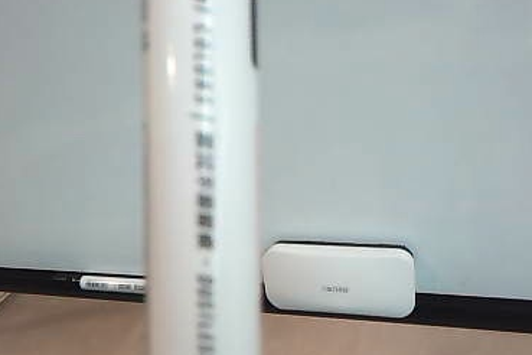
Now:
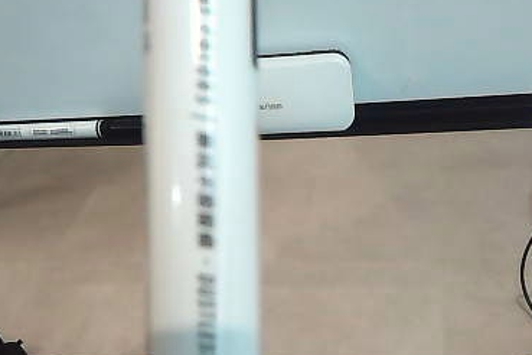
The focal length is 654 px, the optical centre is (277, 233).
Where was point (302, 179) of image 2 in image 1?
[347, 325]
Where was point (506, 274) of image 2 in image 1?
out of view
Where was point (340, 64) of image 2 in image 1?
[405, 259]
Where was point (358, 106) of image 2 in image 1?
[418, 295]
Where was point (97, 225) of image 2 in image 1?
[143, 351]
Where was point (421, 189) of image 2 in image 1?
[467, 349]
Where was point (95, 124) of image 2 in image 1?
hidden
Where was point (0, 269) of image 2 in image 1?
out of view
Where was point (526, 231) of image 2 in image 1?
out of view
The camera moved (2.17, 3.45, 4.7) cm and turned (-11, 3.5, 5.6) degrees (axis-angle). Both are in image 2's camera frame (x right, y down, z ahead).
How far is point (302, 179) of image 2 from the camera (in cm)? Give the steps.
Same point in image 1: (347, 325)
Lens distortion: small
Corrected for the turn = (347, 325) rotated by (11, -3.5, -5.6) degrees = (309, 194)
Disparity in y = 194 - 179 = 15 px
Pixels from centre = 194 - 233 = -39 px
Depth = (focal length * move down - pixels from centre * move ahead) / disparity = (654 * 3.45 - (-39) * 4.7) / 15 = (2256.3 - (-183.3)) / 15 = 2439.6 / 15 = 162.6 cm
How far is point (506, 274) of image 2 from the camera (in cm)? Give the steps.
Same point in image 1: out of view, so can't triangulate
Depth by eye: about 128.5 cm
